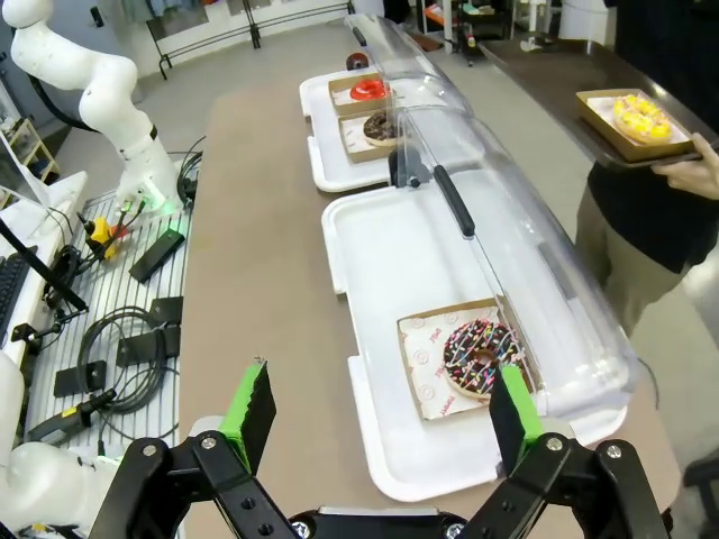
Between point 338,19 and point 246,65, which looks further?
point 338,19

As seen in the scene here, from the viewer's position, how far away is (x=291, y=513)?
399mm

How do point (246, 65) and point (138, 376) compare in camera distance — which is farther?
point (246, 65)

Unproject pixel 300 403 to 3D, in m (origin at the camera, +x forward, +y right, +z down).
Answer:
(0.479, -0.073, 0.153)

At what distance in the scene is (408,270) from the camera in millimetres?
568

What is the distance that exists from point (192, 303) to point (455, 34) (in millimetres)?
2862

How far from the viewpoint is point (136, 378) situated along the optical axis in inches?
26.95

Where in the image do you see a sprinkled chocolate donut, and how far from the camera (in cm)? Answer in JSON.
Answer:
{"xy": [483, 357], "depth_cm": 43.8}

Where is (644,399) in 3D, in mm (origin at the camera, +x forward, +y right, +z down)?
(407, 351, 151)

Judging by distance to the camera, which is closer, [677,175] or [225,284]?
[677,175]

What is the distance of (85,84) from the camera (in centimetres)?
69.5

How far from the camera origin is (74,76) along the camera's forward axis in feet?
2.165

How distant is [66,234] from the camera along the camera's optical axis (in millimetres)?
944

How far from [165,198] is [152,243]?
133mm

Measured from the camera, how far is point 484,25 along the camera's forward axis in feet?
8.075

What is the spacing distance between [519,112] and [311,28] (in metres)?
2.026

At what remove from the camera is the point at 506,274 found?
0.328 m

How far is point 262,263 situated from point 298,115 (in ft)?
1.435
